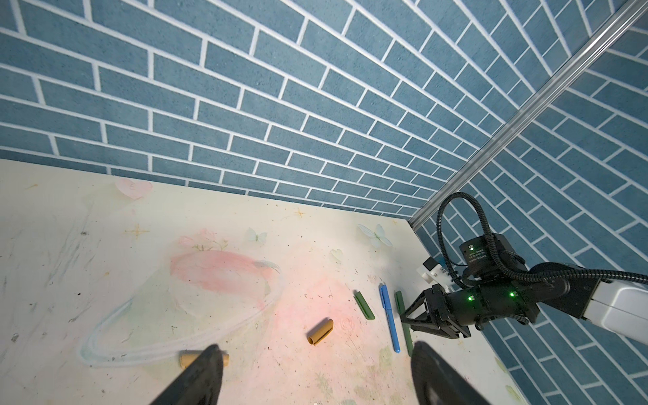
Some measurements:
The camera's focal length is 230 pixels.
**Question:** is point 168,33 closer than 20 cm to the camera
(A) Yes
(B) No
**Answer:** (B)

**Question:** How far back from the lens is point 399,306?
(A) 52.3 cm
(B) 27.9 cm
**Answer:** (A)

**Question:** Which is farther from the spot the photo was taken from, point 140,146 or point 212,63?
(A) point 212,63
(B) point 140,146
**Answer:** (B)

